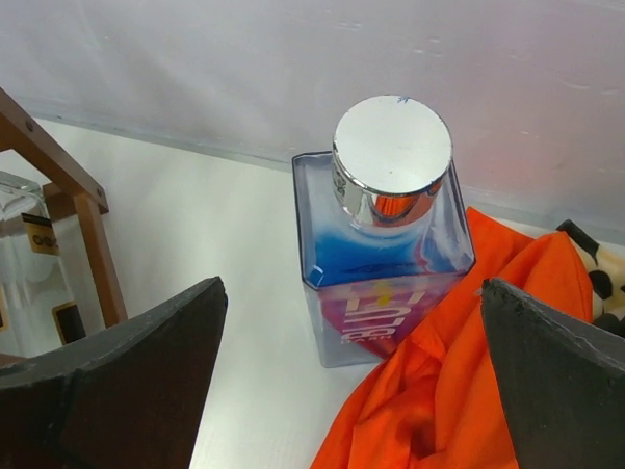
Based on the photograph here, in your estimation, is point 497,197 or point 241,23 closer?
point 241,23

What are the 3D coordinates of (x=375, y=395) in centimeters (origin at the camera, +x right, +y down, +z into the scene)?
(5.1, 12.9, 35.5)

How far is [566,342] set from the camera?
0.280ft

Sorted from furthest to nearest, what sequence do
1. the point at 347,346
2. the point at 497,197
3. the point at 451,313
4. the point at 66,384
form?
the point at 497,197 > the point at 451,313 > the point at 347,346 > the point at 66,384

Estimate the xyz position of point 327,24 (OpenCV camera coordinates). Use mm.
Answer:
(11, -146, 312)

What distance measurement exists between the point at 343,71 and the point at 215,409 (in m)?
0.299

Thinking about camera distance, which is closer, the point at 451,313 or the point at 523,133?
the point at 523,133

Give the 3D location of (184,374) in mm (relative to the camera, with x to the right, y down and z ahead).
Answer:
(-32, 36, 118)

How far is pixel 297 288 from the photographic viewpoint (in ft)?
1.407

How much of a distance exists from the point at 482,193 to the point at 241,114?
0.254 meters

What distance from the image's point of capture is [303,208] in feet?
0.509

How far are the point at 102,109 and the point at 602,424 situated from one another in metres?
0.523

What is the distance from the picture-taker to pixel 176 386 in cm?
11.4

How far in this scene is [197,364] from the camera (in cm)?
12.7

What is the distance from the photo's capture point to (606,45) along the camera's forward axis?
0.868 feet

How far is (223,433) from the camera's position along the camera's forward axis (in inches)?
15.15

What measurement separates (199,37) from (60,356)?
32.6 cm

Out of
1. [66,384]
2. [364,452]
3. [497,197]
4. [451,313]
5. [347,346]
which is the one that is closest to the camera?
[66,384]

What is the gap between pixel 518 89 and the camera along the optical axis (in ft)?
1.042

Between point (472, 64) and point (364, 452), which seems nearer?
point (472, 64)

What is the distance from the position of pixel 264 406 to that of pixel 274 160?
0.796 feet

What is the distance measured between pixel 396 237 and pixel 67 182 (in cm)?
35.6

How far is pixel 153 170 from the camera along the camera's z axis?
0.483 m
